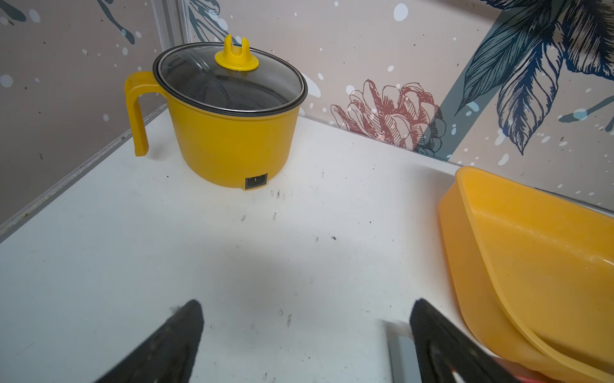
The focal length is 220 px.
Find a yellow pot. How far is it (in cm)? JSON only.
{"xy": [233, 109], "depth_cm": 21.2}
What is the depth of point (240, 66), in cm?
23.9
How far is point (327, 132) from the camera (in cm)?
44.5
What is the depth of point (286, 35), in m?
0.42
